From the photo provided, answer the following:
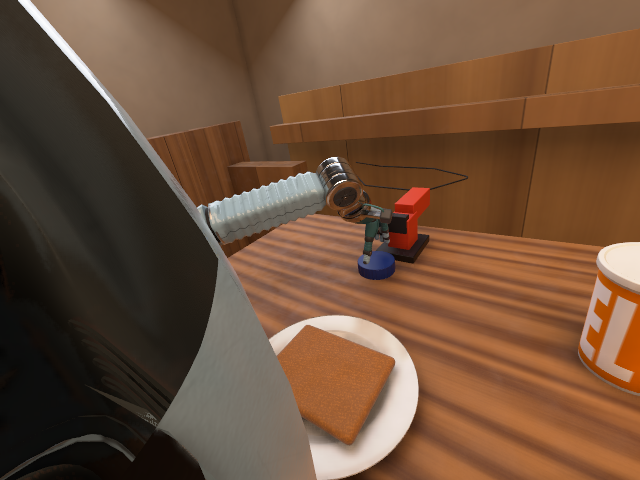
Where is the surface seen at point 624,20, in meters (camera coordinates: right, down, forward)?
(1.174, -0.847, 1.132)

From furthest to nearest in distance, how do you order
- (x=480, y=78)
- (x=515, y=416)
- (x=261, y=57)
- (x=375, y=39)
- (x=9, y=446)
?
(x=261, y=57) → (x=375, y=39) → (x=480, y=78) → (x=515, y=416) → (x=9, y=446)

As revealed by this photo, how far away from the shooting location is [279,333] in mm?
502

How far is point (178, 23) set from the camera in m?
1.804

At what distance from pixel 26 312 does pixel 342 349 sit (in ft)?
1.135

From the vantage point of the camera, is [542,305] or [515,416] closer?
[515,416]

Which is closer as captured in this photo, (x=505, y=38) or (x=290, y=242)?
(x=290, y=242)

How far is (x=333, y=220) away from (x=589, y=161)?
3.402 feet

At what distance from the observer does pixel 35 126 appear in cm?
6.8

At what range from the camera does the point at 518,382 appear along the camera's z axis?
376 mm

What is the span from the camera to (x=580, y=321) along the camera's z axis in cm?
44.6

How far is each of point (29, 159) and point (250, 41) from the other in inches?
99.28

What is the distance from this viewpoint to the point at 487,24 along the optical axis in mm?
1361

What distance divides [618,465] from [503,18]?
5.528ft

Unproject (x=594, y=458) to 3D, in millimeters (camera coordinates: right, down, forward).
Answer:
(275, 219, 294)

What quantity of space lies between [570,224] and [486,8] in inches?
40.97

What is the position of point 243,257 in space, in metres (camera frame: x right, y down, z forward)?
(-0.211, 0.048, 0.810)

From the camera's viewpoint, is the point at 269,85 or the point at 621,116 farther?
the point at 269,85

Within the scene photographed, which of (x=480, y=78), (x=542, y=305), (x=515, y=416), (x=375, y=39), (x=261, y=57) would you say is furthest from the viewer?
(x=261, y=57)

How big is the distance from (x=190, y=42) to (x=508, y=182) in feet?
6.668

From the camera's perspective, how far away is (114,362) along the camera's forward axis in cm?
19.2

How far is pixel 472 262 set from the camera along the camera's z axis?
2.049ft

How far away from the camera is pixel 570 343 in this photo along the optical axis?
1.360 ft
